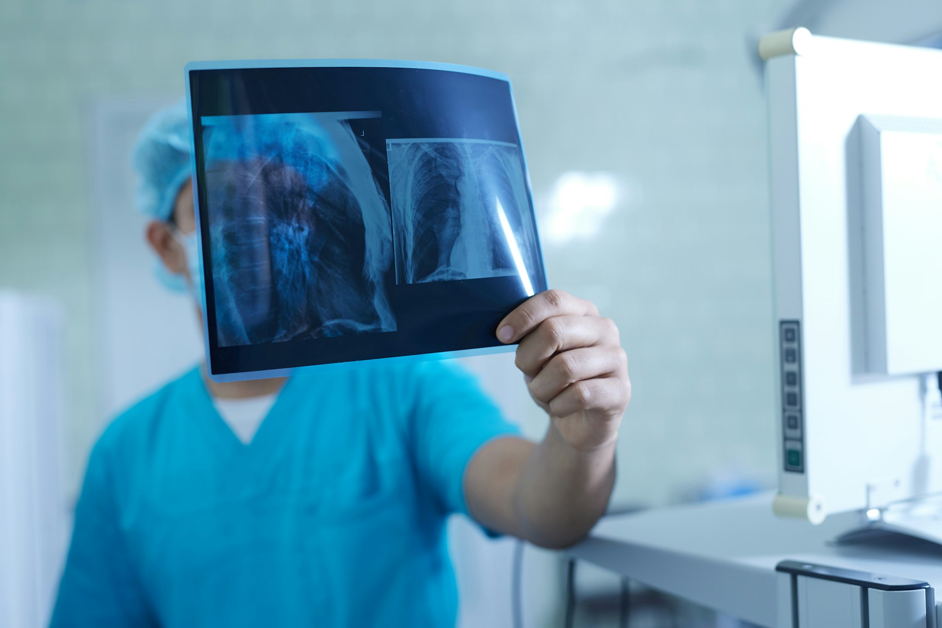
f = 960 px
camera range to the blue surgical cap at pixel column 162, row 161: 1.123 metres.
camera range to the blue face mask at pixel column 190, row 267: 1.068 metres.
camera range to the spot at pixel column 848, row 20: 0.834 metres.
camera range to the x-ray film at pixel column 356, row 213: 0.682 metres.
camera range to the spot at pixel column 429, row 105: 0.698 metres.
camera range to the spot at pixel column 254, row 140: 0.676 metres.
